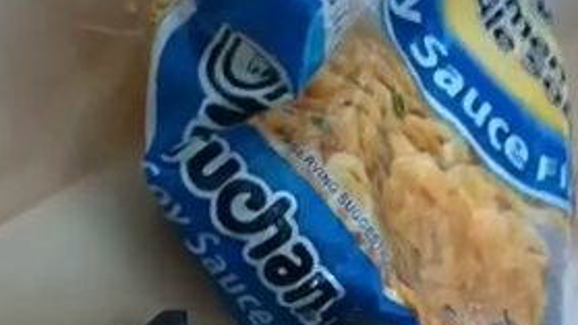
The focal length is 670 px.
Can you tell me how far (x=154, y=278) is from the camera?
0.107 metres

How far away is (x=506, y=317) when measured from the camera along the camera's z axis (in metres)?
0.130

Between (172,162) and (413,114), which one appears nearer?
(172,162)

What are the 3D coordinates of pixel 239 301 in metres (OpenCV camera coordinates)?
(-0.008, 0.022, 0.103)

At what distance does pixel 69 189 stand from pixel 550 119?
0.101 m

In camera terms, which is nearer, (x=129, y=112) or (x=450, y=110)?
(x=129, y=112)

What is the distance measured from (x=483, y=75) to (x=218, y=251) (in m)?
0.067

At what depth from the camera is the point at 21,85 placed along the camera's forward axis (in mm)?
89

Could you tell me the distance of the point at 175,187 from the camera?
9.6 centimetres

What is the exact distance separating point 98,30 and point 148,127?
17 millimetres

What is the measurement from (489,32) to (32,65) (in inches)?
3.51

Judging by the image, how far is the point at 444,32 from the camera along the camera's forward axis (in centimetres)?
13.0

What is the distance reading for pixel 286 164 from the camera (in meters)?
0.099

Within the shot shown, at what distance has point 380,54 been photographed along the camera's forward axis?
118 mm

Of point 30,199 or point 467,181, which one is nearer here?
point 30,199

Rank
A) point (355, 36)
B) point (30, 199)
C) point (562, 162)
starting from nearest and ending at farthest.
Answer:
point (30, 199) → point (355, 36) → point (562, 162)

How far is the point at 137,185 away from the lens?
0.105 metres

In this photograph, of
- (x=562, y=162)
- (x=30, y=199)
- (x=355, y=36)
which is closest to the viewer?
(x=30, y=199)

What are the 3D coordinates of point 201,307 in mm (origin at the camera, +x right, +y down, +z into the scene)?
(-15, 25, 115)

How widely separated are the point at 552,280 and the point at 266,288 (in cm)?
7.0

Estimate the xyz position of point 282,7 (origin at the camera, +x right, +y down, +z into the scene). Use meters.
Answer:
(-0.001, -0.019, 0.085)

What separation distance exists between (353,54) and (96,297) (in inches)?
2.22

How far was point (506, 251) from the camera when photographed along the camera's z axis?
0.131 meters
